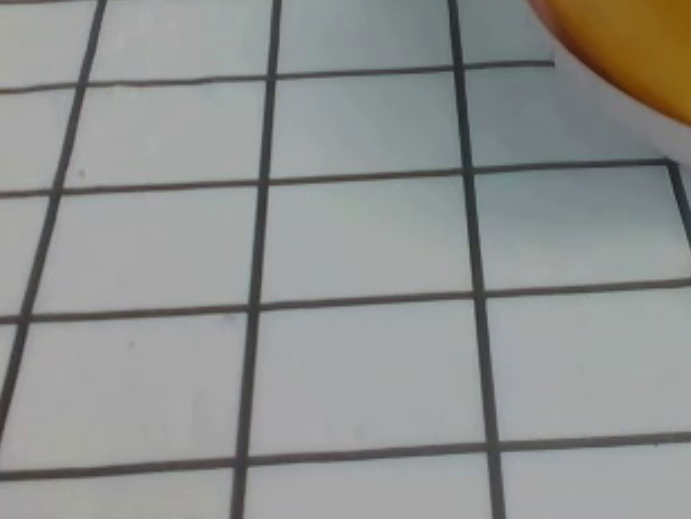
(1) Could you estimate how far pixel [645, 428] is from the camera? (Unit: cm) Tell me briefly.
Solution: About 25.9 centimeters from the camera.
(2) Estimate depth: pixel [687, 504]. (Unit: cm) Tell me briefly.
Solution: Estimated at 24.7 centimeters.
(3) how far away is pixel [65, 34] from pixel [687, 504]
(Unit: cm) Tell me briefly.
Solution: About 20.8 centimeters, straight-line.
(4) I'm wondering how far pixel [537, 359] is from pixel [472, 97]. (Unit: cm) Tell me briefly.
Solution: 8.5 centimeters or so.
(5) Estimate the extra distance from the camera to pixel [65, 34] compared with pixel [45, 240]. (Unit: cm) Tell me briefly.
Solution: About 5.4 centimeters.
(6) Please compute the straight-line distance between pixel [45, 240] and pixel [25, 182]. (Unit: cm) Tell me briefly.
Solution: That's roughly 2.2 centimeters.
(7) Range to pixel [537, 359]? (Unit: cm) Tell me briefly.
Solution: Close to 27.3 centimeters.
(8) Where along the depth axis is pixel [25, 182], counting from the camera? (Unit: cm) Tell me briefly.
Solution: 32.4 centimeters, roughly.
